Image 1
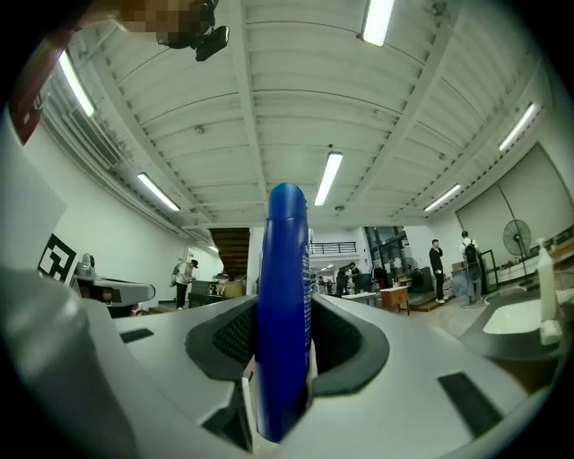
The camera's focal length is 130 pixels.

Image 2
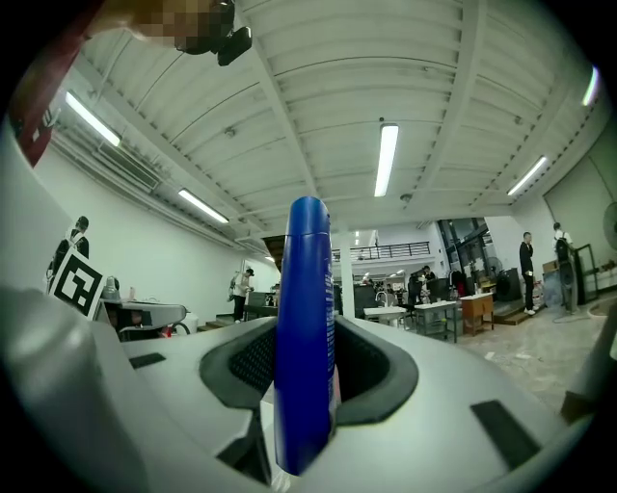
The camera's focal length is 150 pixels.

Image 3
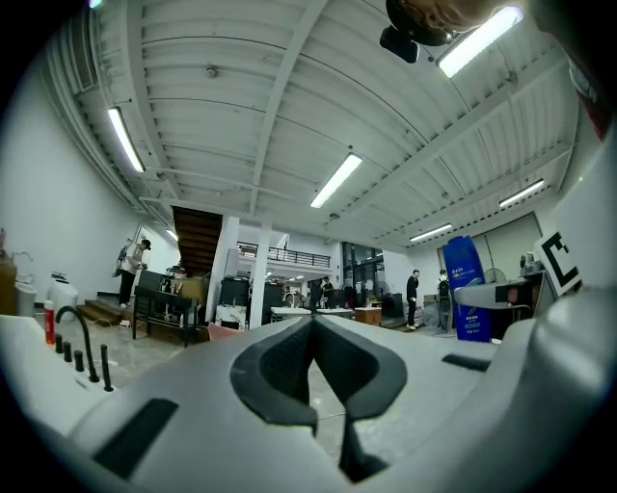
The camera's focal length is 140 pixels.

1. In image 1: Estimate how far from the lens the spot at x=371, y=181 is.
Around 2.12 meters.
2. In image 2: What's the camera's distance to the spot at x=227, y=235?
Around 4.42 meters.
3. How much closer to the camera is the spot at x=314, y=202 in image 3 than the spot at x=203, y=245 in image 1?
2.96 meters.
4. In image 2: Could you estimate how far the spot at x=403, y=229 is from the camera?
Around 5.69 meters.
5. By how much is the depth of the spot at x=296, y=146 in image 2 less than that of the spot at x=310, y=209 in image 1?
1.87 meters.
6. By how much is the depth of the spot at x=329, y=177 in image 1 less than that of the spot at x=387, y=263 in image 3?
3.64 meters.
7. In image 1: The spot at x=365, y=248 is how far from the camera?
Around 5.62 meters.
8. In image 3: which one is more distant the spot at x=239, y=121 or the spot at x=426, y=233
The spot at x=426, y=233.
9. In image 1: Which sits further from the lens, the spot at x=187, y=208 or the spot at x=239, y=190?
The spot at x=187, y=208.
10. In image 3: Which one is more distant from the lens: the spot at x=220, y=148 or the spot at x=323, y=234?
The spot at x=323, y=234.
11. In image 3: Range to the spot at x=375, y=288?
Around 5.48 meters.
